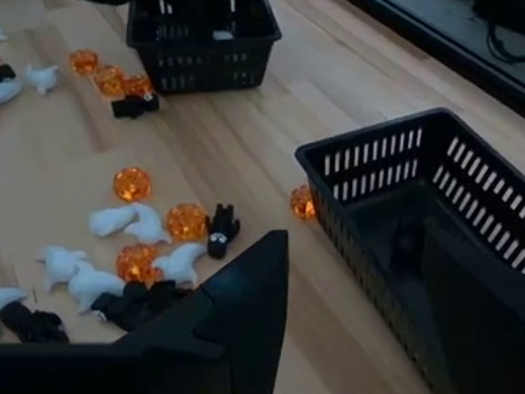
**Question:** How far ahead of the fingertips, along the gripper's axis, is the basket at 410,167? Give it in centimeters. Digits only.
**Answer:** 20.0

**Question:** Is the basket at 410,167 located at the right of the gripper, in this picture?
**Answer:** Yes

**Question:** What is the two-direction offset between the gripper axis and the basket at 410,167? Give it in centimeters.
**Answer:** right: 5.3, then down: 5.6

